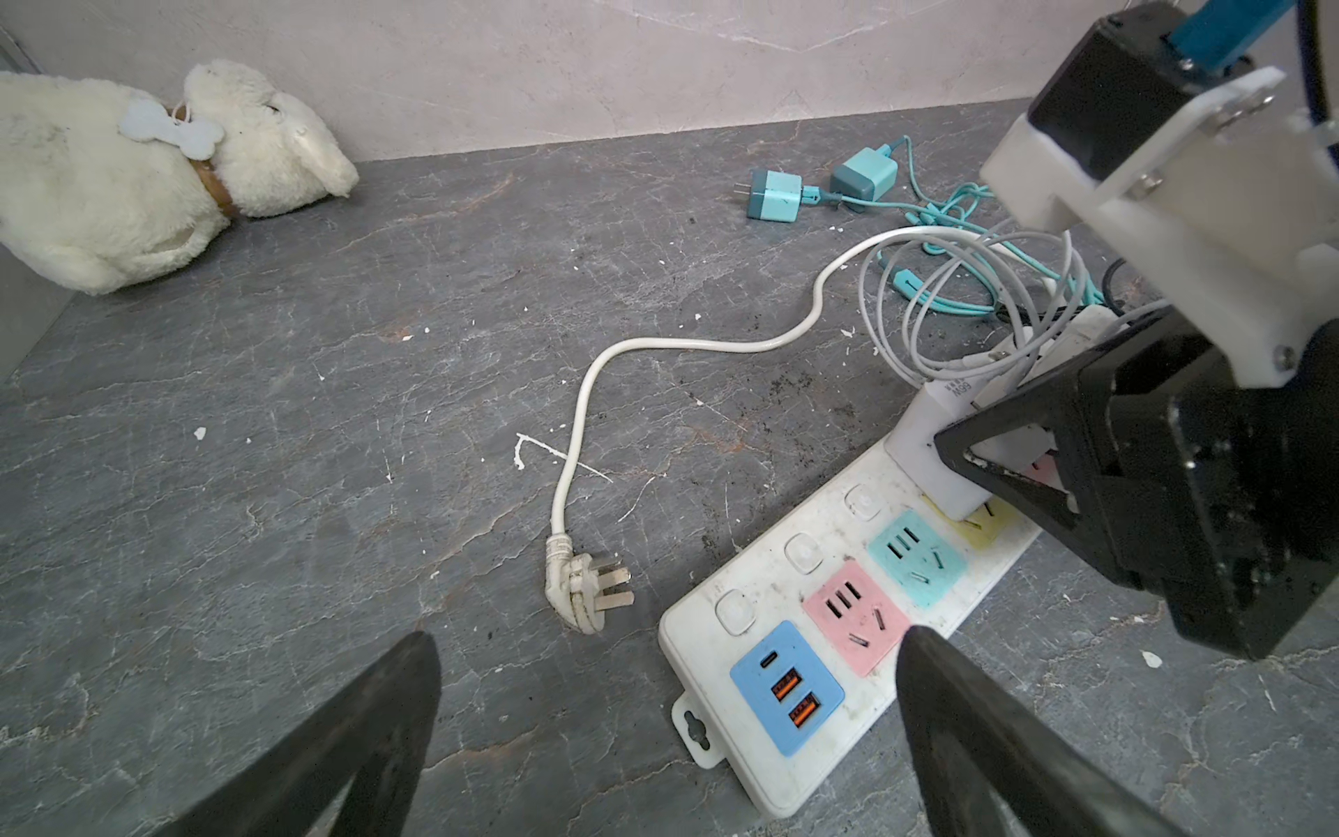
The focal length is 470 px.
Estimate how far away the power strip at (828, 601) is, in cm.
20.9
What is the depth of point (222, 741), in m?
0.201
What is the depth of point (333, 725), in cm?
7.2
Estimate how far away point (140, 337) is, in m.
0.345
